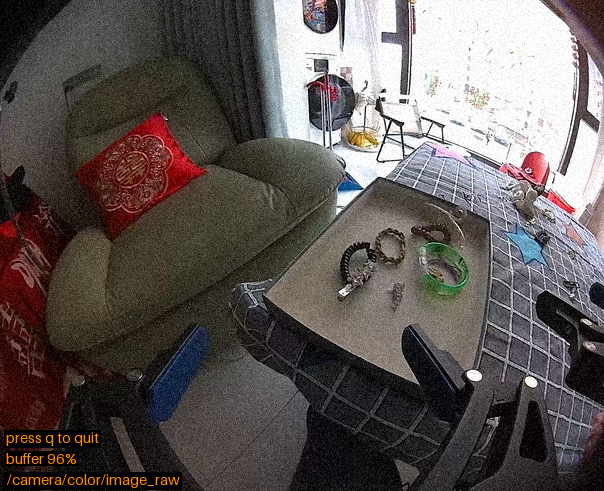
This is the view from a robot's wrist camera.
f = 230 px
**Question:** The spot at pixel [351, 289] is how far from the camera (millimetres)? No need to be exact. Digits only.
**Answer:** 237

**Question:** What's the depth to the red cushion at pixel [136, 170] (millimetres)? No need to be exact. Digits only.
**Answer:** 588

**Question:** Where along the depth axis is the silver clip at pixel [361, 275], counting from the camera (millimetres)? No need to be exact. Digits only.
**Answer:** 243

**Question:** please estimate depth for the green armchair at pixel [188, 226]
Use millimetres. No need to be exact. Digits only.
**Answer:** 510

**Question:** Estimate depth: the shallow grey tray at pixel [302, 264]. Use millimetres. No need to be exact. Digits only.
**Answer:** 255

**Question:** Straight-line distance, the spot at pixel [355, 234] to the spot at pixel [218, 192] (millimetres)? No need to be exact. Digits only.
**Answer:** 437

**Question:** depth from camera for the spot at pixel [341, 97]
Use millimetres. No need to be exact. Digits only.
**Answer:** 1537

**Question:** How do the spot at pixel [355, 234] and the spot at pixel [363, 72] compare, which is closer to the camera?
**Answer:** spot at pixel [355, 234]

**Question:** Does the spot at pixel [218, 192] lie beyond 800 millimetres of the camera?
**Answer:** No

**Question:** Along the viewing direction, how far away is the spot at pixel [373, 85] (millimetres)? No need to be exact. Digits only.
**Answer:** 1624

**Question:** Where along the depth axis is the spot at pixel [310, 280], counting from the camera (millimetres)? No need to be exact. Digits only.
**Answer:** 259

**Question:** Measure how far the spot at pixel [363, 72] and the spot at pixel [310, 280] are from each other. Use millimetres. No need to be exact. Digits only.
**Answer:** 2222

